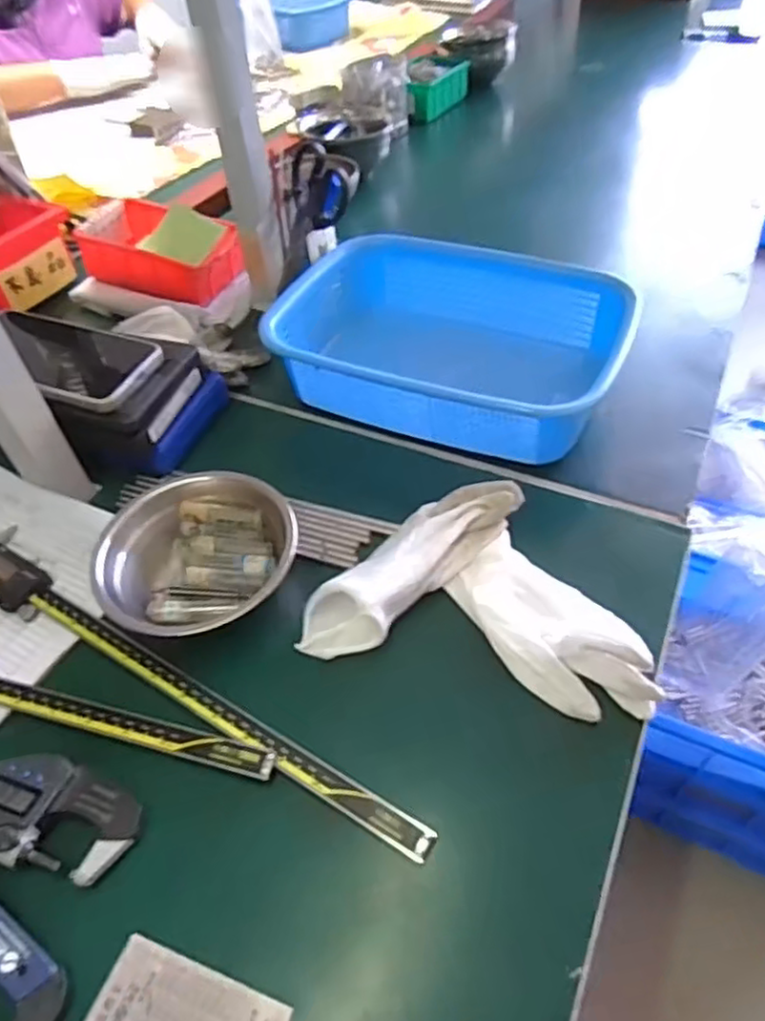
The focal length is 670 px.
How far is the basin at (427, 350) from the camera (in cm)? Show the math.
Edge pixels: (271, 306), (615, 379)
Physical size ≈ 31.2 cm
Size in pixels = sqrt((615 - 271)^2 + (379 - 306)^2) = 352 px
Depth = focal length * physical size / size in pixels = 670 * 31.2 / 352 = 59.4 cm
